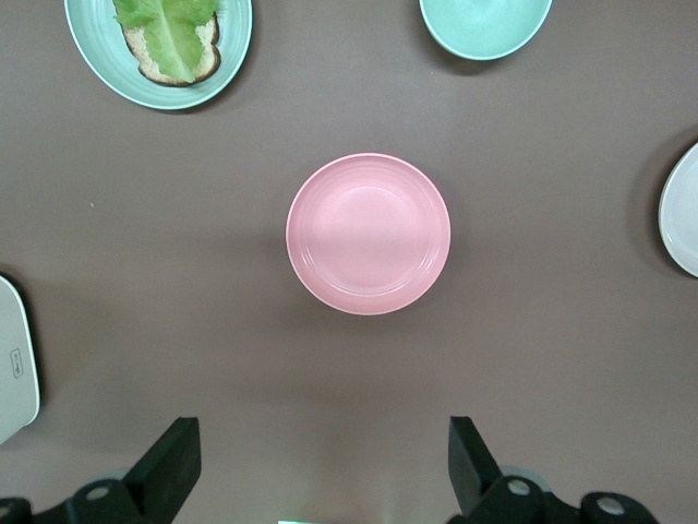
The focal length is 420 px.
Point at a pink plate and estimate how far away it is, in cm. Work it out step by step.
Location: (369, 235)
Edge pixels: (286, 234), (450, 234)
Size in pixels = 450 - 286 = 164 px
True size ~ 19.9 cm
Distance from the camera = focal length * true size / size in pixels = 420 * 19.9 / 164 = 51.0 cm
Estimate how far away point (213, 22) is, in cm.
46.2
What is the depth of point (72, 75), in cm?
48.7
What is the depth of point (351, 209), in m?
0.521
